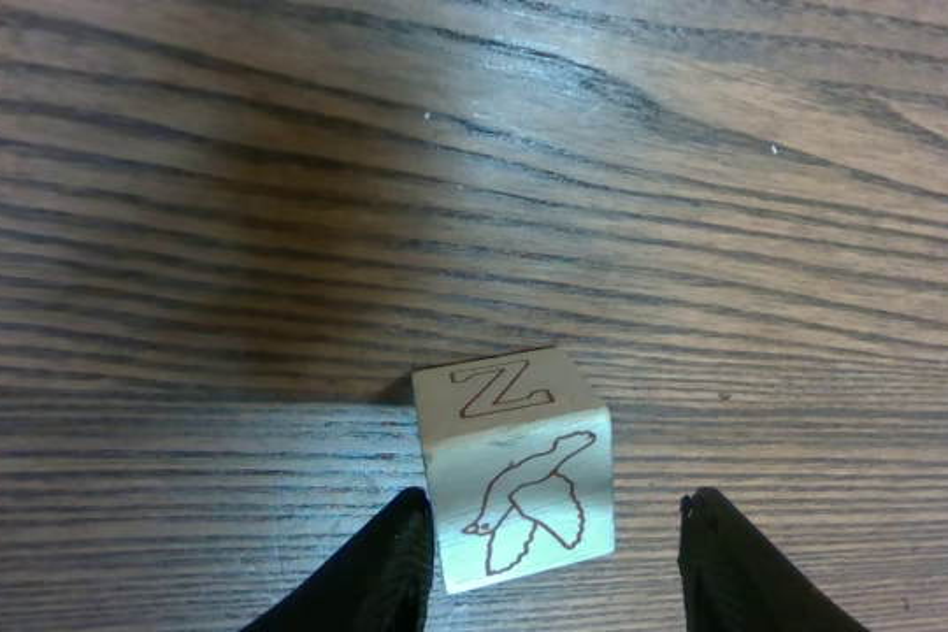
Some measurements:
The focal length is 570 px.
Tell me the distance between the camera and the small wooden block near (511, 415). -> 9 centimetres.
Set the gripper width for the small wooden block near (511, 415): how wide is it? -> 3 centimetres.
